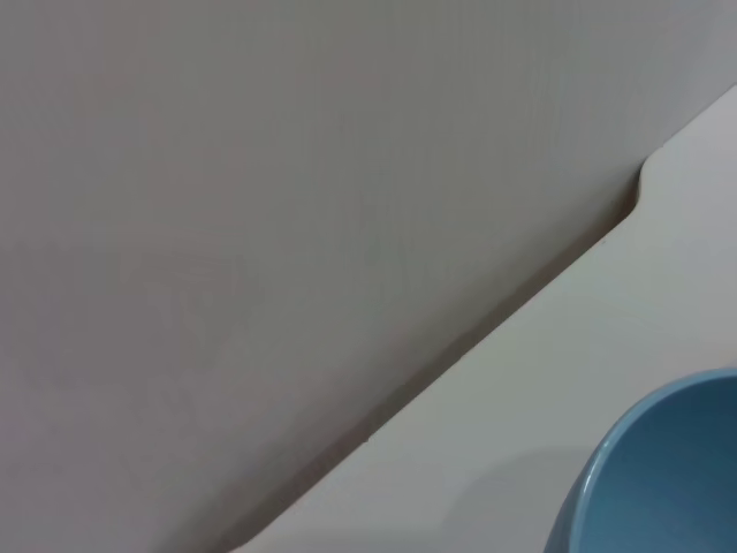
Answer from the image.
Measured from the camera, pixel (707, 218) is 43.1 cm away.
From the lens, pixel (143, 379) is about 27.3 cm away.
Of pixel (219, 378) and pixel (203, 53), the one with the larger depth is pixel (219, 378).
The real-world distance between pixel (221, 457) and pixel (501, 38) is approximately 22.9 cm.
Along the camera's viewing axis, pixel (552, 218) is 42.9 cm out.
